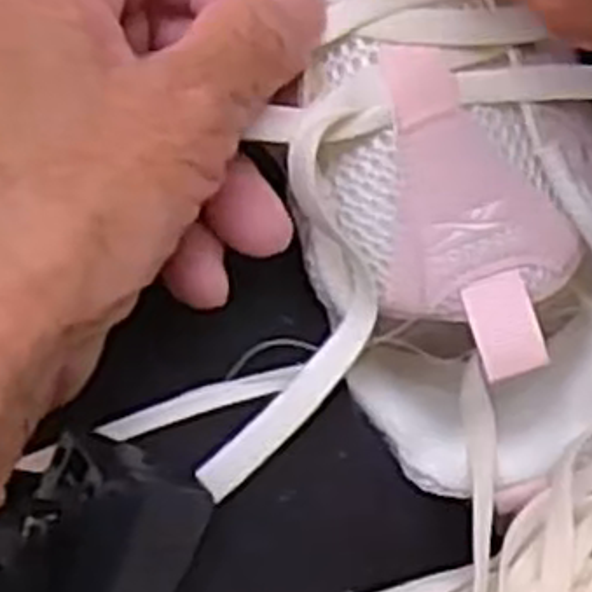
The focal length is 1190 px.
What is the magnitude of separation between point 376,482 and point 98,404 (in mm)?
71

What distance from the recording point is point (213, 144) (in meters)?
0.230

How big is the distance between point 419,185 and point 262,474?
75mm

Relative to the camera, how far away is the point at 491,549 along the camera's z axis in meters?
0.302

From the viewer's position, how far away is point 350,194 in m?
0.280

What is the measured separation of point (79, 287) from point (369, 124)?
0.087m

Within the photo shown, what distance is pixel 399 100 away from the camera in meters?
0.269

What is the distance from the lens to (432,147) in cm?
27.1

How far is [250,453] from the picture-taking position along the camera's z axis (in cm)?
28.0

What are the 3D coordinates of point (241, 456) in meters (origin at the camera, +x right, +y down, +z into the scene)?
(-0.011, 0.035, 0.279)

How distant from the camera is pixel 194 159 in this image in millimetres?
224

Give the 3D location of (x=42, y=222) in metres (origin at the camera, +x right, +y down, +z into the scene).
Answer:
(-0.043, -0.013, 0.211)

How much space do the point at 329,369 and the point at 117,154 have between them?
0.091 m

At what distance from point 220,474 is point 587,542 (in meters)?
0.091

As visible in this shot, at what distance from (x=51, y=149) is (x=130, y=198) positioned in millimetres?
16

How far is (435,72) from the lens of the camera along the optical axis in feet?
0.888

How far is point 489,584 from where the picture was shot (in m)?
0.294

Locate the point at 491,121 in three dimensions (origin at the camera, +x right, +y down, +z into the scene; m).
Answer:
(0.045, -0.041, 0.273)
